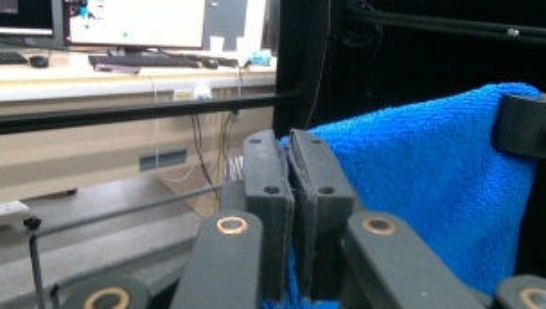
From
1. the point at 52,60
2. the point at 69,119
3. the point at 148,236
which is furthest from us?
the point at 148,236

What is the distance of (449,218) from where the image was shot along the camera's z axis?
0.583 ft

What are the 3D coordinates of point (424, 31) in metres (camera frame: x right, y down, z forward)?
(0.499, -0.408, 1.313)

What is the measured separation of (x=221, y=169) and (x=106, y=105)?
64.4cm

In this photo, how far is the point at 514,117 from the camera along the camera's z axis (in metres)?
0.17

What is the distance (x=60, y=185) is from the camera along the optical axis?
1.34 meters

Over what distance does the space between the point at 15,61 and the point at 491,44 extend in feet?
5.03

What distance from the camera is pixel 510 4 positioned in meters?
1.12

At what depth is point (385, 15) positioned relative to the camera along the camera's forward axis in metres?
1.35

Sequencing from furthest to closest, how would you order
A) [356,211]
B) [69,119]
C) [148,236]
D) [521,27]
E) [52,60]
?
[148,236] → [52,60] → [521,27] → [69,119] → [356,211]

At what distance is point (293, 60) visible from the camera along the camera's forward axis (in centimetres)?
145.5

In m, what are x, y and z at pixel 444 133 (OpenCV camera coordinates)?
(0.070, -0.009, 0.165)

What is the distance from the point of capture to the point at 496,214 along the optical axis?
0.18 m

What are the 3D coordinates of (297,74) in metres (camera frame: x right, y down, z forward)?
(0.090, -0.306, 1.491)

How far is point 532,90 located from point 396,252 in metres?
0.15

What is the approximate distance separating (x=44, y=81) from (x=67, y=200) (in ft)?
2.94

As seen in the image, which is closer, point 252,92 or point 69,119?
point 69,119

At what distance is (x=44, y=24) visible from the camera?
144.1cm

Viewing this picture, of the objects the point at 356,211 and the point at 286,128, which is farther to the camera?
the point at 286,128

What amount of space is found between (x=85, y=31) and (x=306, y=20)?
2.924 feet

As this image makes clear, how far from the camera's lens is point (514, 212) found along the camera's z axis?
185 mm

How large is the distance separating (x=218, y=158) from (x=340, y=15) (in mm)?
795

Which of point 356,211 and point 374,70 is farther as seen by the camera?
point 374,70
